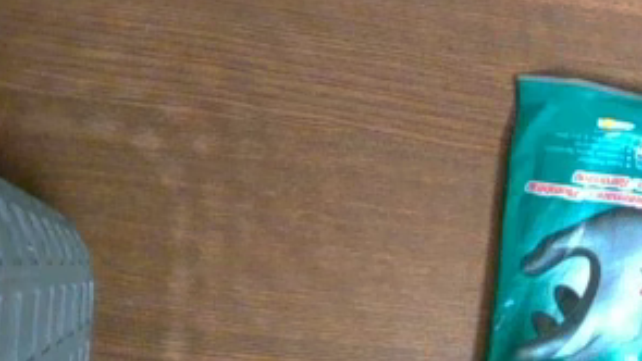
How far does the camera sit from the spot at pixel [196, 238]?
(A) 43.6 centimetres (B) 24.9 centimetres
A
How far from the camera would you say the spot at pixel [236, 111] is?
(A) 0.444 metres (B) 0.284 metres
A
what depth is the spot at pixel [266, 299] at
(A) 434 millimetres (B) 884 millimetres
A
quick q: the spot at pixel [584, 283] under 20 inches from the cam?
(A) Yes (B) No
A
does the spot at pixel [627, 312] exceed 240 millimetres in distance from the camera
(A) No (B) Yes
B
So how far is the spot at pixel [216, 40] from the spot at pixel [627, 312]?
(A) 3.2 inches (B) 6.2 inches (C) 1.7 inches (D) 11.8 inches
D
